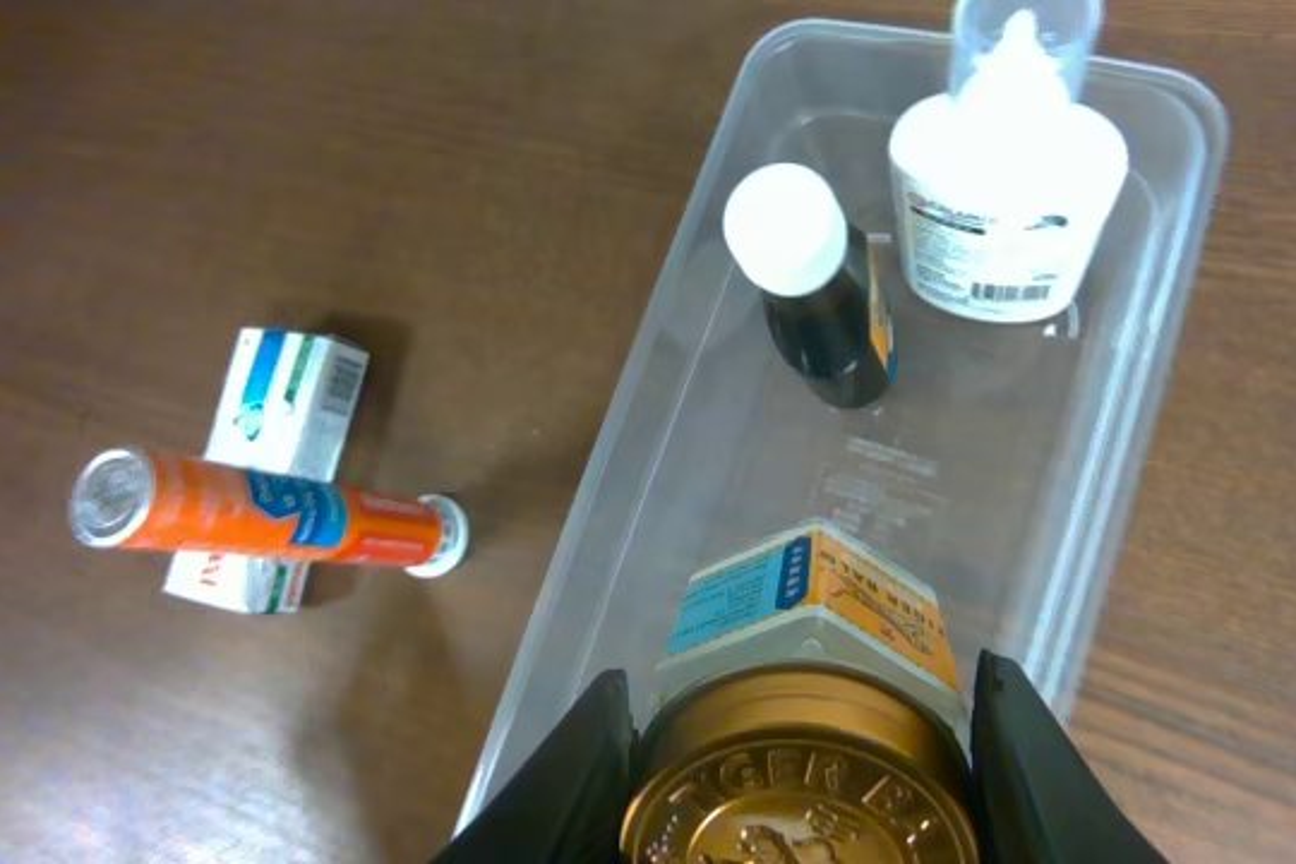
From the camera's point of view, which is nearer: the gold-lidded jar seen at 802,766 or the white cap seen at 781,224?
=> the gold-lidded jar
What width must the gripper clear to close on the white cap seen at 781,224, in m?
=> 0.030 m
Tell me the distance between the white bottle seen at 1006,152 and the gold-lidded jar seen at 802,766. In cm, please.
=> 17.2 cm
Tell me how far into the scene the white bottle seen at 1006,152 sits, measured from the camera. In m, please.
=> 0.199 m
